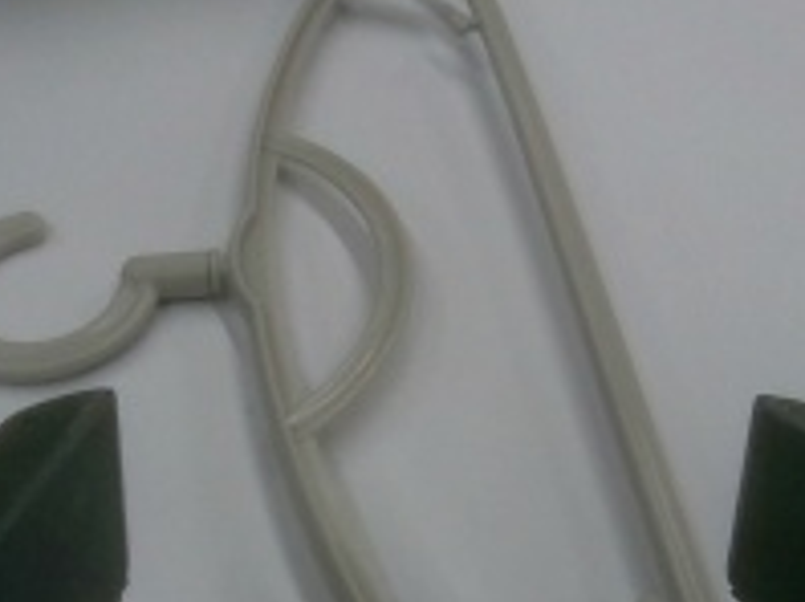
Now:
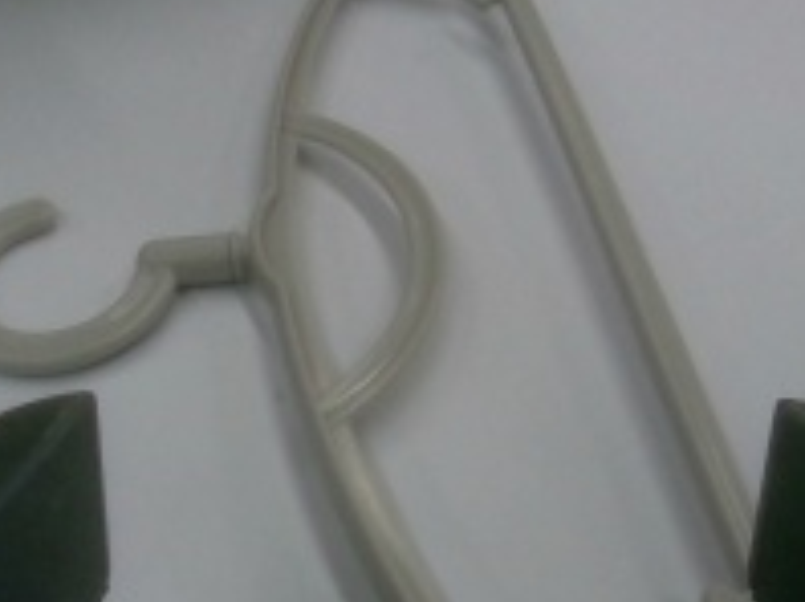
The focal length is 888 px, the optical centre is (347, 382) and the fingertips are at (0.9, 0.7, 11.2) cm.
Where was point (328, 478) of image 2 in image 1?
[293, 489]
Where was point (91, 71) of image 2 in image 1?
[81, 85]
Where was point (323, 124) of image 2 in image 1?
[302, 145]
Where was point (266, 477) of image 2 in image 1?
[236, 487]
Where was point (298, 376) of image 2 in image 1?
[269, 390]
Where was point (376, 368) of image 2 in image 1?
[343, 383]
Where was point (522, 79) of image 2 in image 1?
[495, 103]
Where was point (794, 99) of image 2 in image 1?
[757, 128]
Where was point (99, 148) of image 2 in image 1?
[87, 162]
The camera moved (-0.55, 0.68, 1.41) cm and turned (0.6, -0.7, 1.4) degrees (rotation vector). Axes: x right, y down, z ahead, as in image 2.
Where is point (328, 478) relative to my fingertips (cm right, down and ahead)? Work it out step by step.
Match in image 1: (293, 489)
Lens distortion: small
Without the rotation = (293, 489) rotated by (-0.6, 0.7, -1.4) degrees = (307, 500)
Parallax in y = 500 - 478 = 22 px
Pixels from centre = 500 - 382 = 118 px
Depth = (focal length * move down - pixels from centre * move ahead) / parallax = (888 * 0.68 - 118 * 1.41) / 22 = (603.84 - 166.38) / 22 = 437.46 / 22 = 19.9 cm
Right of the camera = (x - centre x) * depth / focal length = (328 - 347) * 19.9 / 888 = -0.4 cm
Down from the camera = (y - centre y) * depth / focal length = (478 - 382) * 19.9 / 888 = 2.2 cm
Offset = (right, down, depth) - fingertips = (-0.4, 2.2, 19.9) - (0.9, 0.7, 11.2) = (-1.3, 1.5, 8.7) cm
Between the fingers? no
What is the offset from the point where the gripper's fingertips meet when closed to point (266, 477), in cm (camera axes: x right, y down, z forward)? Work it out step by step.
Match in image 1: (236, 487)
Lens distortion: small
Without the rotation = (236, 487) rotated by (-0.6, 0.7, -1.4) degrees = (250, 499)
Parallax in y = 499 - 477 = 22 px
Pixels from centre = 499 - 382 = 117 px
Depth = (focal length * move down - pixels from centre * move ahead) / parallax = (888 * 0.68 - 117 * 1.41) / 22 = (603.84 - 164.97) / 22 = 438.87 / 22 = 19.9 cm
Right of the camera = (x - centre x) * depth / focal length = (266 - 347) * 19.9 / 888 = -1.8 cm
Down from the camera = (y - centre y) * depth / focal length = (477 - 382) * 19.9 / 888 = 2.1 cm
Offset = (right, down, depth) - fingertips = (-1.8, 2.1, 19.9) - (0.9, 0.7, 11.2) = (-2.7, 1.4, 8.7) cm
Between the fingers? no
